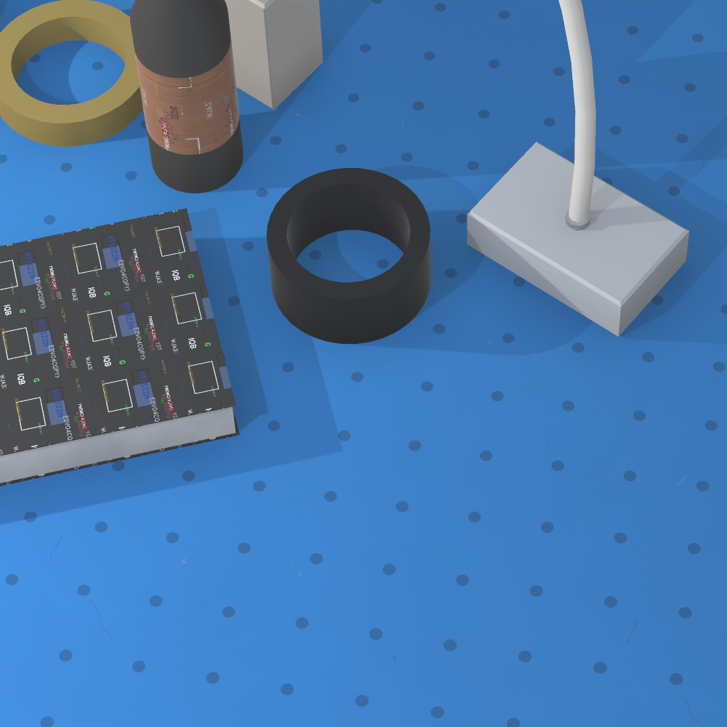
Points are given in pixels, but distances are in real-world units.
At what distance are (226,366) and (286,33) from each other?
0.23m

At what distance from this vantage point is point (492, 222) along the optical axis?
169.2 centimetres

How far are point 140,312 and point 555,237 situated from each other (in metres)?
0.26

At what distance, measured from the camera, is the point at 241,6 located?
1.73 metres

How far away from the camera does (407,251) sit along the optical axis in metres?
1.67

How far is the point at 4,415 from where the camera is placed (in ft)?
5.33

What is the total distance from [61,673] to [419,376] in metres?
0.29

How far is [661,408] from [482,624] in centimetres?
18.4

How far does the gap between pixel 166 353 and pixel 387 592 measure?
202 millimetres

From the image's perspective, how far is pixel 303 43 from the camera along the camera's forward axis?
1776 millimetres

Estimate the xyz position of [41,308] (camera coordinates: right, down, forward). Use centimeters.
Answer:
(-19.7, -3.4, 166.9)

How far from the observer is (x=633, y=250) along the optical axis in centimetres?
167.7

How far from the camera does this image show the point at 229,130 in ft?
5.66

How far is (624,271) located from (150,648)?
1.218 ft

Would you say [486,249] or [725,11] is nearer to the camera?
[486,249]

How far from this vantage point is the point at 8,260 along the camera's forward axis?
169.0 centimetres

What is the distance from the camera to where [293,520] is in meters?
1.62

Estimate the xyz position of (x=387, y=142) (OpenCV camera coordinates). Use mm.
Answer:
(16, -144, 1776)

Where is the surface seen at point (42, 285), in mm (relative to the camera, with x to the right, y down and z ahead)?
(-198, -48, 1679)
